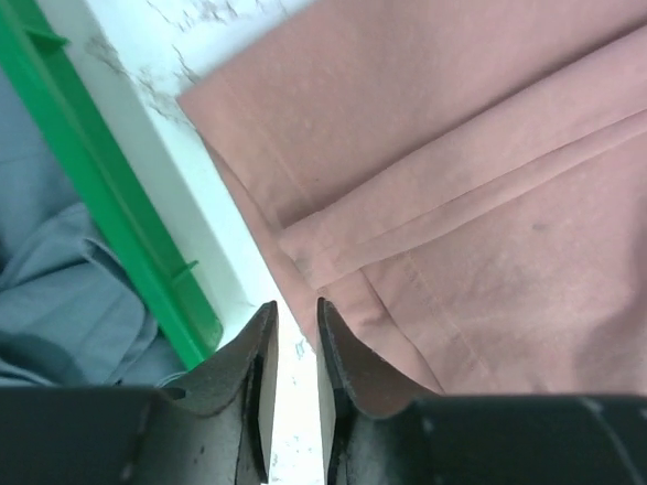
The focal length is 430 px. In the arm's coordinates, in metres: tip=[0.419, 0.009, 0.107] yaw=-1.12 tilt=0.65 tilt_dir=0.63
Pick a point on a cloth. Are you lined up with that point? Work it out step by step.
Cloth: pixel (430, 155)
Spot straight below the gripper: (319, 251)
Error right in the image ≈ 0.056 m
Error up in the image ≈ 0.051 m
Image right, in the arm's axes = (cos(yaw), sin(yaw)) = (cos(-1.12), sin(-1.12)) = (0.436, -0.900)
Image up, in the arm's axes = (-sin(yaw), cos(yaw)) = (0.900, 0.436)
Move = error right * image right + error up * image up = 0.056 * (0.436, -0.900) + 0.051 * (0.900, 0.436) = (0.070, -0.028) m
Target = tip + move = (0.419, 0.009) + (0.070, -0.028) = (0.489, -0.019) m
Length of the move = sqrt(0.070^2 + (-0.028)^2) = 0.075 m
Lined up (within 0.02 m)? 0.075 >= 0.02, so no
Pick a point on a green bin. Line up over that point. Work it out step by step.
Green bin: pixel (13, 27)
Spot straight below the gripper: (319, 251)
Error right in the image ≈ -0.110 m
Error up in the image ≈ 0.100 m
Image right, in the arm's axes = (cos(yaw), sin(yaw)) = (cos(-1.12), sin(-1.12)) = (0.436, -0.900)
Image up, in the arm's axes = (-sin(yaw), cos(yaw)) = (0.900, 0.436)
Move = error right * image right + error up * image up = -0.110 * (0.436, -0.900) + 0.100 * (0.900, 0.436) = (0.042, 0.143) m
Target = tip + move = (0.419, 0.009) + (0.042, 0.143) = (0.461, 0.152) m
Length of the move = sqrt(0.042^2 + 0.143^2) = 0.149 m
Already lined up (within 0.02 m)? 0.149 >= 0.02, so no
